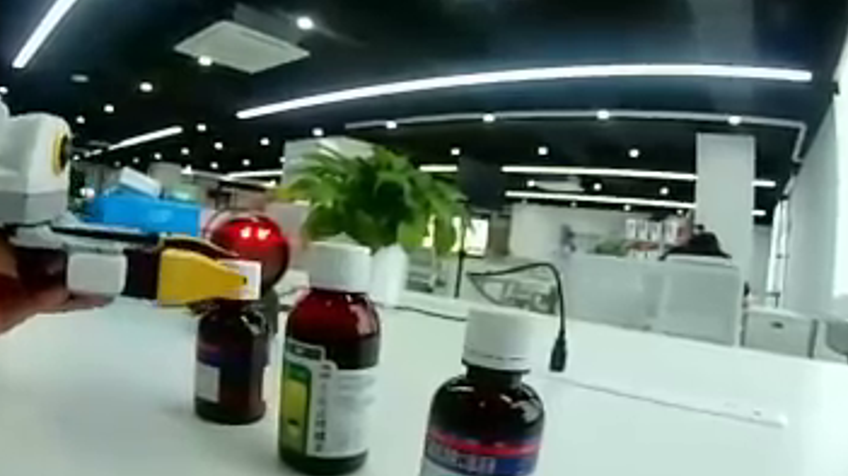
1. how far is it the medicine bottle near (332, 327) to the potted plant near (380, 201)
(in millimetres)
731 millimetres
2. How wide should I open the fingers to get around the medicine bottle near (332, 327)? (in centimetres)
4.6 centimetres
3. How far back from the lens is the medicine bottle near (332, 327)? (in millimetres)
241 millimetres
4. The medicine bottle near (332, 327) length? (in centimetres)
11.8 centimetres
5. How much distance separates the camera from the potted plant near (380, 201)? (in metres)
0.955 metres
